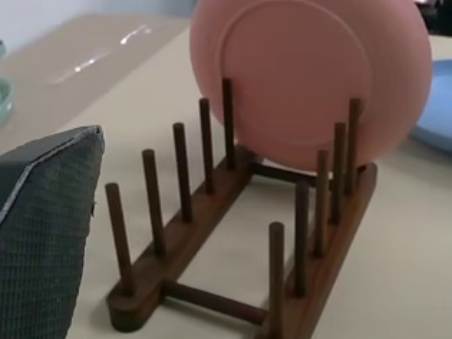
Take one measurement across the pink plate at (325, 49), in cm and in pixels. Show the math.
Physical size ≈ 17.4 cm
Edge pixels: (193, 64), (427, 38)
Size in pixels = √((427 − 193)² + (64 − 38)²) = 235 px
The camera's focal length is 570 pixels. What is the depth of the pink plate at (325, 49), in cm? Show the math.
Distance from the camera = focal length × physical size ÷ size in pixels = 570 × 17.4 ÷ 235 = 42.2 cm
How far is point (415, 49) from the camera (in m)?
0.376
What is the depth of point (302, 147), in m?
0.430
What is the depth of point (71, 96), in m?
0.626
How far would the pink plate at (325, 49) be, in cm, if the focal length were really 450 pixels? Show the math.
Distance from the camera = focal length × physical size ÷ size in pixels = 450 × 17.4 ÷ 235 = 33.3 cm
